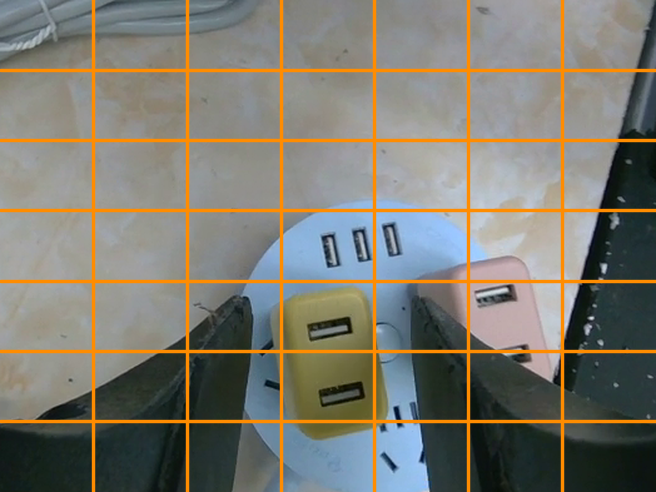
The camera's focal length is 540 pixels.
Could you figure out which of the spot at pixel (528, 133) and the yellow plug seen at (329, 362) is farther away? spot at pixel (528, 133)
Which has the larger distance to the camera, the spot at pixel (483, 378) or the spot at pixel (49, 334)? spot at pixel (49, 334)
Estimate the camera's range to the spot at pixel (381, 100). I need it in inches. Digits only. 9.7
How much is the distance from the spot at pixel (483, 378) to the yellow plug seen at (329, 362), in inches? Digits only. 2.6
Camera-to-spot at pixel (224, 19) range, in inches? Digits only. 9.3
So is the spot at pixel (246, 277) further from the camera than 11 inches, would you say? no
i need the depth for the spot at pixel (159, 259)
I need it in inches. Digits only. 8.6
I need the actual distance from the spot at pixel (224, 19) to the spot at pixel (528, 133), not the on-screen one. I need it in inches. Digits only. 5.9
